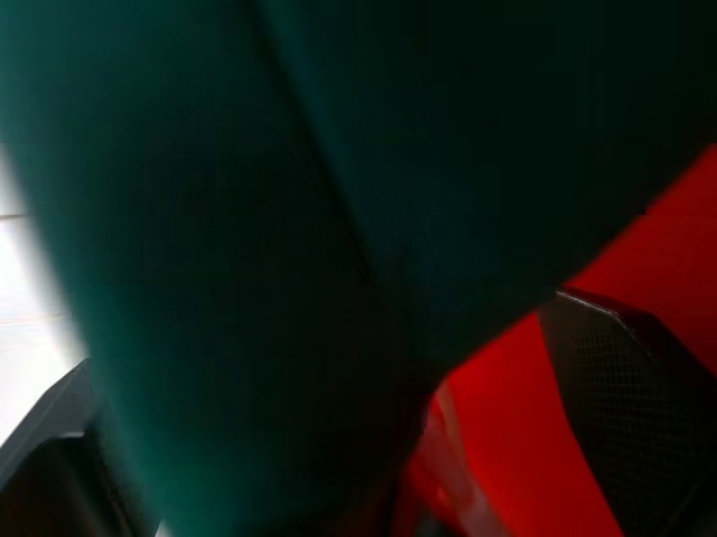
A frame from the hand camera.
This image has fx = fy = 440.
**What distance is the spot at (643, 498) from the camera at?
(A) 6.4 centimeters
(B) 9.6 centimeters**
(A)

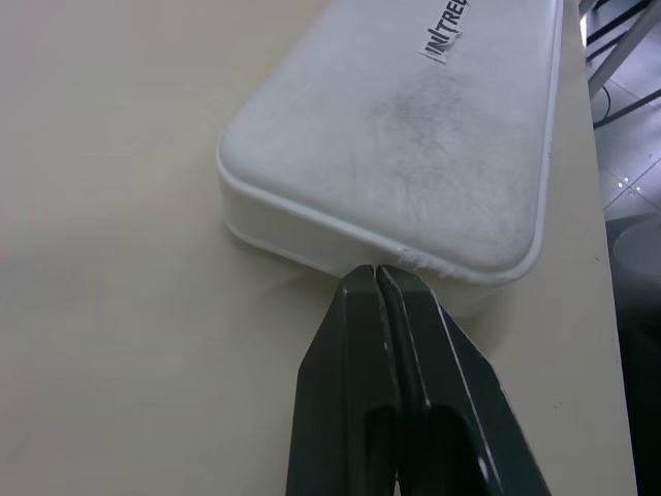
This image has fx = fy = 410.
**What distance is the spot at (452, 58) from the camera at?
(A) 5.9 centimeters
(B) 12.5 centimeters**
(B)

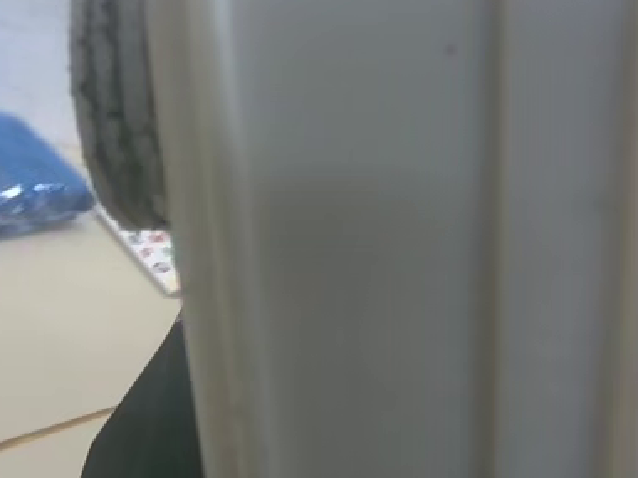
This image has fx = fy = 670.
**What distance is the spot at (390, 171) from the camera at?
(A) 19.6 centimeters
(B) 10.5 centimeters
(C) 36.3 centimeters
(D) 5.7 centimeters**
(D)

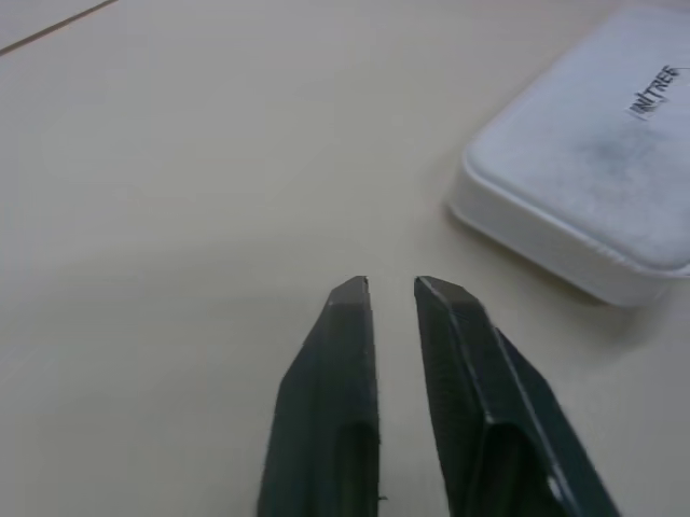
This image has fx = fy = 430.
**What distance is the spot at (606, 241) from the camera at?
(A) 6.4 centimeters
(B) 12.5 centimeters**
(B)

